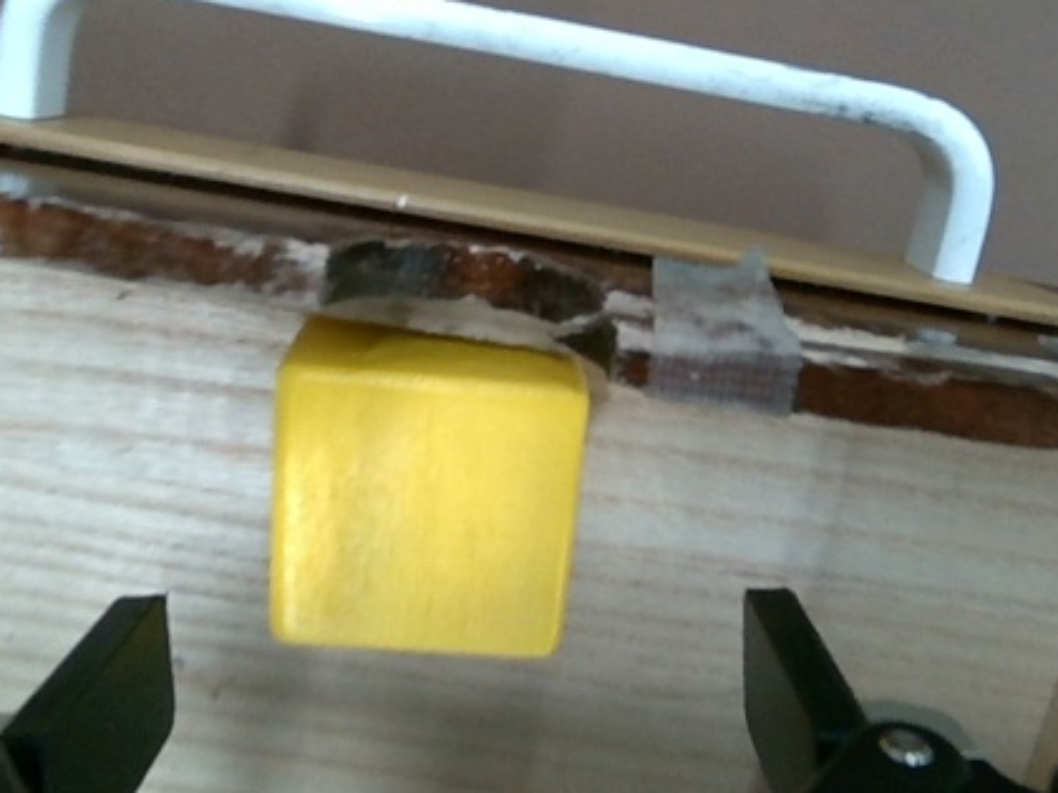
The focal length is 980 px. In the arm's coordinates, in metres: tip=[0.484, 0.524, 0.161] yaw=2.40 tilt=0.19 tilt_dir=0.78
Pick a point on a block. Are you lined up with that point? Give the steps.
Block: pixel (426, 487)
Where the gripper would land: (458, 610)
Error right in the picture ≈ -0.004 m
Error up in the picture ≈ 0.027 m
Picture right, in the arm's axes = (cos(yaw), sin(yaw)) = (cos(2.40), sin(2.40)) = (-0.737, 0.675)
Picture up, in the arm's axes = (-sin(yaw), cos(yaw)) = (-0.675, -0.737)
Move = error right * picture right + error up * picture up = -0.004 * (-0.737, 0.675) + 0.027 * (-0.675, -0.737) = (-0.015, -0.023) m
Goal = tip + move = (0.484, 0.524) + (-0.015, -0.023) = (0.469, 0.501) m
Length of the move = sqrt((-0.015)^2 + (-0.023)^2) = 0.027 m
Lined up (within 0.02 m)? 0.027 >= 0.02, so no
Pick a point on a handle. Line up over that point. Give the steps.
Handle: pixel (497, 36)
Where the gripper would land: (458, 610)
Error right in the picture ≈ 0.008 m
Error up in the picture ≈ 0.094 m
Picture right, in the arm's axes = (cos(yaw), sin(yaw)) = (cos(2.40), sin(2.40)) = (-0.737, 0.675)
Picture up, in the arm's axes = (-sin(yaw), cos(yaw)) = (-0.675, -0.737)
Move = error right * picture right + error up * picture up = 0.008 * (-0.737, 0.675) + 0.094 * (-0.675, -0.737) = (-0.069, -0.064) m
Goal = tip + move = (0.484, 0.524) + (-0.069, -0.064) = (0.415, 0.460) m
Length of the move = sqrt((-0.069)^2 + (-0.064)^2) = 0.094 m
Lined up before moving (within 0.02 m)? 0.094 >= 0.02, so no
